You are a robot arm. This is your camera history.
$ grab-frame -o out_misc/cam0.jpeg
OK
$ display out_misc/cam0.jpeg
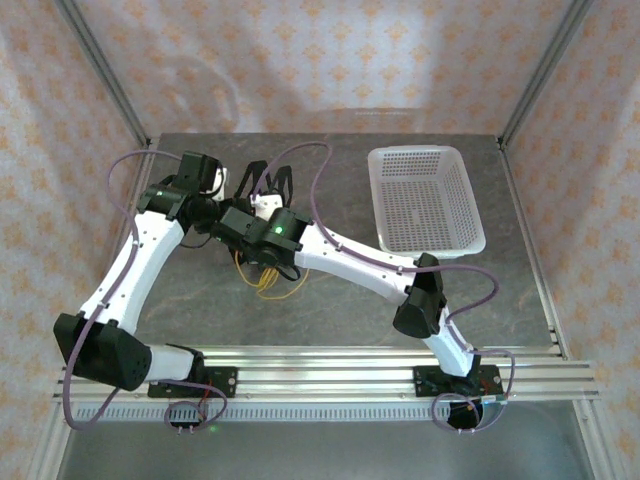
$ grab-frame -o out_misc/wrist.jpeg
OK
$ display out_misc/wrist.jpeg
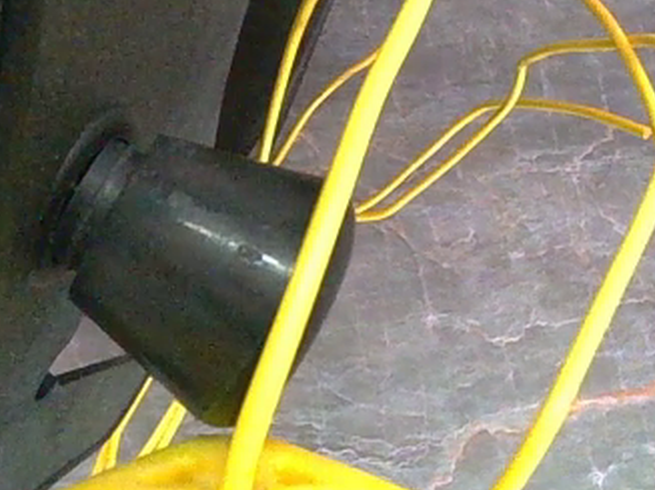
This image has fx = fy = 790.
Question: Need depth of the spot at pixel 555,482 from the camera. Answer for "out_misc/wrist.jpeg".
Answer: 293 mm

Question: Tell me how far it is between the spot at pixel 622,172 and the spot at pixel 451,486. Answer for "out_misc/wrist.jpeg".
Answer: 132 mm

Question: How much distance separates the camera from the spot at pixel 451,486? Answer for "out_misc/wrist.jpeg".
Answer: 291 mm

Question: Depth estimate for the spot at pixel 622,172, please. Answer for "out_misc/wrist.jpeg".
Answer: 304 mm

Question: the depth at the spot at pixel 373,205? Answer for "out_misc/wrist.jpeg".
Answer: 299 mm

